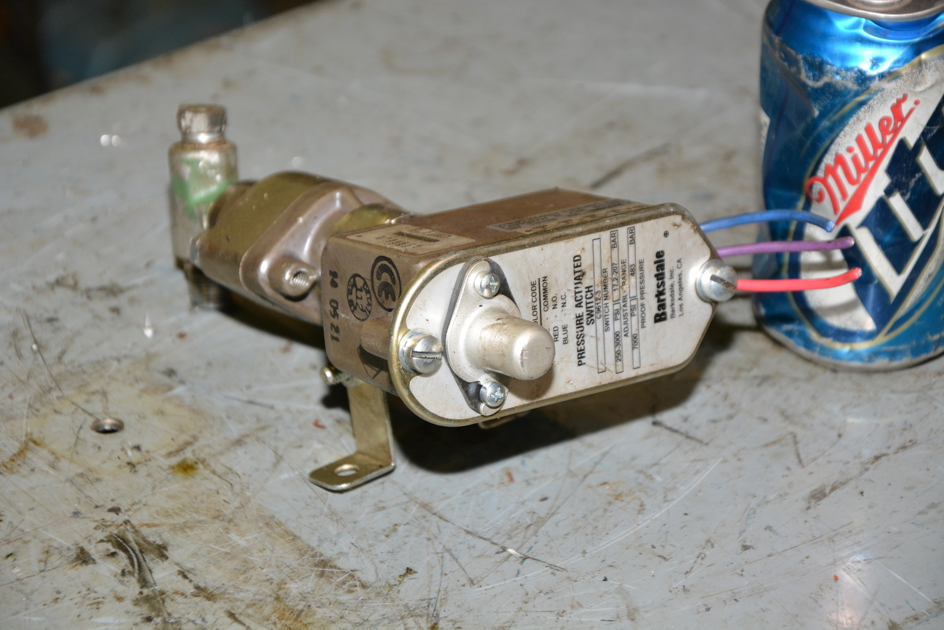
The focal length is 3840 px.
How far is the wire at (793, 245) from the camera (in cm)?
106.5
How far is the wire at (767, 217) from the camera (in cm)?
105.7
